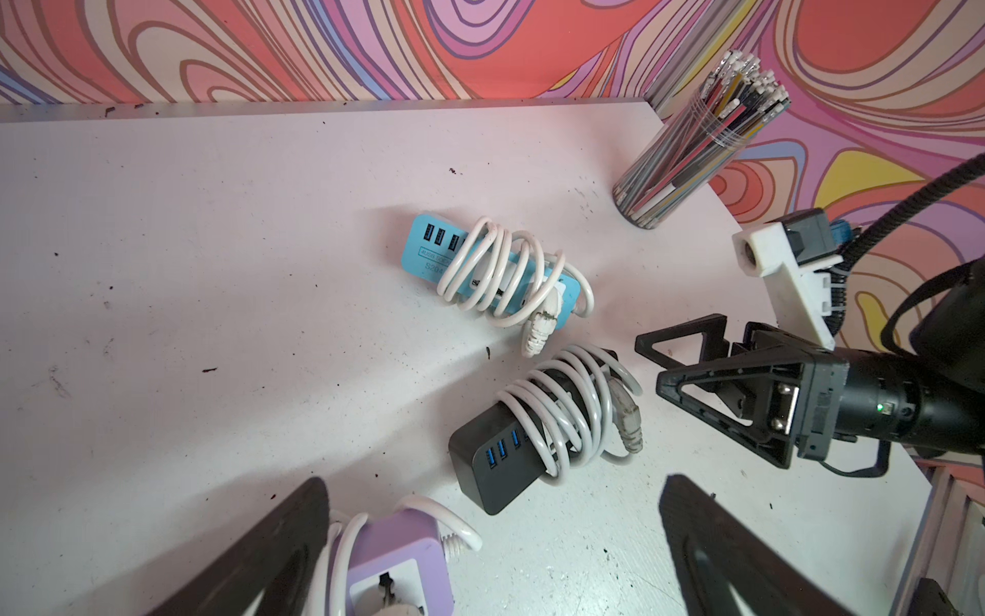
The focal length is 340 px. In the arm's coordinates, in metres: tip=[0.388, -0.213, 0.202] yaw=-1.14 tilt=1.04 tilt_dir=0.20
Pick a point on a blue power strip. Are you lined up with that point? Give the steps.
Blue power strip: at (436, 240)
Spot straight below the gripper: (415, 509)
Gap right in the image ≈ -0.004 m
Gap up in the image ≈ 0.183 m
Image right, in the arm's axes = (cos(yaw), sin(yaw)) = (cos(-1.14), sin(-1.14)) = (0.418, -0.909)
Image up, in the arm's axes = (-sin(yaw), cos(yaw)) = (0.909, 0.418)
Move = gap right * image right + gap up * image up = -0.004 * (0.418, -0.909) + 0.183 * (0.909, 0.418) = (0.165, 0.080) m
Goal = tip + move = (0.388, -0.213) + (0.165, 0.080) = (0.553, -0.133) m
Length of the move = sqrt(0.165^2 + 0.080^2) = 0.183 m
Lined up (within 0.02 m)? 0.183 >= 0.02, so no
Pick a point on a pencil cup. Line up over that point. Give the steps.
Pencil cup: at (695, 144)
Spot straight below the gripper: (415, 509)
Gap right in the image ≈ 0.266 m
Gap up in the image ≈ 0.339 m
Image right, in the arm's axes = (cos(yaw), sin(yaw)) = (cos(-1.14), sin(-1.14)) = (0.418, -0.909)
Image up, in the arm's axes = (-sin(yaw), cos(yaw)) = (0.909, 0.418)
Move = gap right * image right + gap up * image up = 0.266 * (0.418, -0.909) + 0.339 * (0.909, 0.418) = (0.419, -0.100) m
Goal = tip + move = (0.388, -0.213) + (0.419, -0.100) = (0.807, -0.313) m
Length of the move = sqrt(0.419^2 + (-0.100)^2) = 0.431 m
Already lined up (within 0.02 m)? 0.431 >= 0.02, so no
